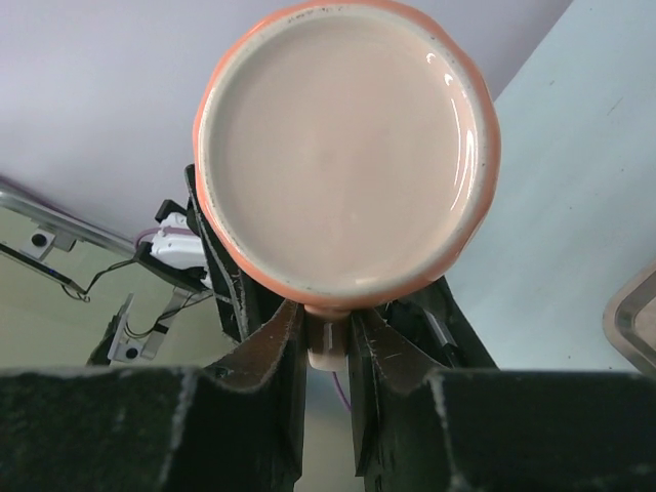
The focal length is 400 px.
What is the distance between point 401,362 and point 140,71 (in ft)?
2.39

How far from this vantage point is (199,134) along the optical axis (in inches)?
4.00

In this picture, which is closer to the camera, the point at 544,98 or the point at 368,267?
the point at 368,267

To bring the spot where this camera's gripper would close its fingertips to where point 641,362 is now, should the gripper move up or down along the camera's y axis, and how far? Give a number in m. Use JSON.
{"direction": "down", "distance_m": 0.079}

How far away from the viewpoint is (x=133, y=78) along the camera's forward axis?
652mm

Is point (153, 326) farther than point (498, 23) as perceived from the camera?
Yes

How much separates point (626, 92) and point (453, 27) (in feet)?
1.05

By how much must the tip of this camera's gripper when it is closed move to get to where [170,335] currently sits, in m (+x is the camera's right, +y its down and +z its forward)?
(-0.375, 0.185, 0.776)

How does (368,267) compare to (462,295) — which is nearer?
(368,267)

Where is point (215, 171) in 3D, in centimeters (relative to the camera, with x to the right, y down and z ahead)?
(-3.0, -2.0, 10.2)

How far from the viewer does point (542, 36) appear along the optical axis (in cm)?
70.9

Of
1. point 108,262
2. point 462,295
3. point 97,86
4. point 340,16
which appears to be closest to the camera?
point 340,16

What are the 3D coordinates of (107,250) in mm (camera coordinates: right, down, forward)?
(-454, 4, 801)

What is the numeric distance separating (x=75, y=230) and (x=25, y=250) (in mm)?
89

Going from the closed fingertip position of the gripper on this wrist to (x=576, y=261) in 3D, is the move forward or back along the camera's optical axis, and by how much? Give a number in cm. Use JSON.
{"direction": "forward", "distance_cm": 28.9}

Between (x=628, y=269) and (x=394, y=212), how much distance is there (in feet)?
1.30

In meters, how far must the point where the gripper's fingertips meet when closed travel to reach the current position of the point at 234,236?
0.06

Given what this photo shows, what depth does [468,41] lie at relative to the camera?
0.70 metres

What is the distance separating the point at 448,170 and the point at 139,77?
0.70 metres

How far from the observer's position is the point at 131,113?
2.229 feet

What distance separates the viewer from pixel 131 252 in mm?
797

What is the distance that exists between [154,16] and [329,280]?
687 mm

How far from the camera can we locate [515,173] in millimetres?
590

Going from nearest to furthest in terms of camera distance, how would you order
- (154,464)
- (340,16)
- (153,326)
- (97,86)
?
1. (154,464)
2. (340,16)
3. (97,86)
4. (153,326)

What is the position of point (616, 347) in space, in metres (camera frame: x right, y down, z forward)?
(0.255, 0.089, 0.356)

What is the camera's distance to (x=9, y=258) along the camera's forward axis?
0.74 m

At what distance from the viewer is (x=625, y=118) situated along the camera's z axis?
0.46 metres
